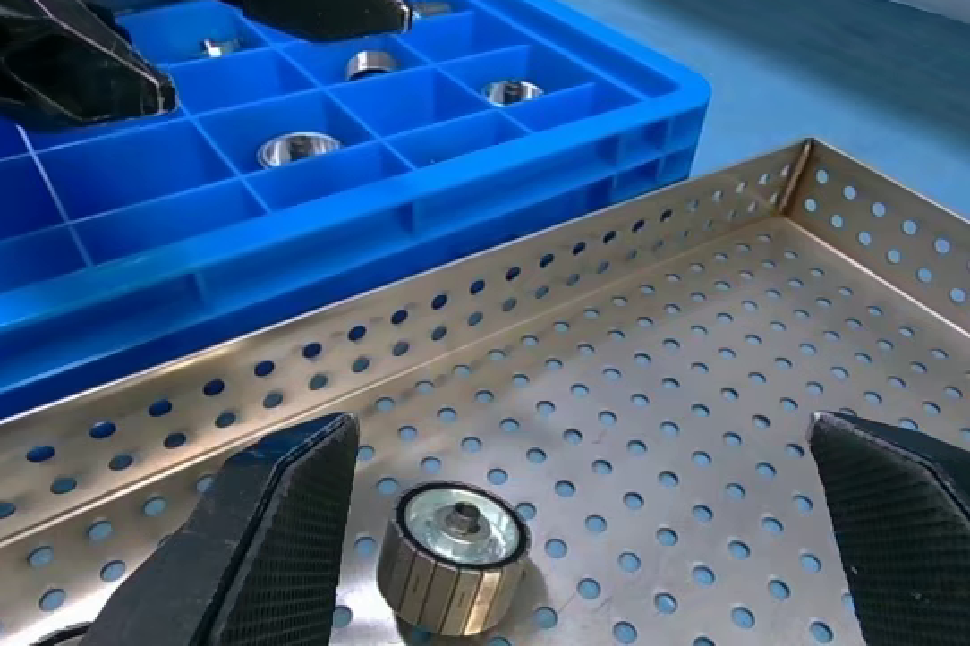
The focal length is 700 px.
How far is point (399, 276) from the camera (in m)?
0.234
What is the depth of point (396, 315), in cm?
22.8
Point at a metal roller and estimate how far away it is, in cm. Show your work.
Pixel: (453, 548)
Edges: (423, 629), (479, 491)
Size in pixels = sqrt((479 - 423)^2 + (629 - 491)^2) = 149 px
Actual size: about 3.6 cm
Distance from the camera = focal length * actual size / size in pixels = 700 * 3.6 / 149 = 16.9 cm
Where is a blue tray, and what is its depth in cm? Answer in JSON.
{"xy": [183, 269], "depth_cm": 18.8}
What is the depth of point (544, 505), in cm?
20.5
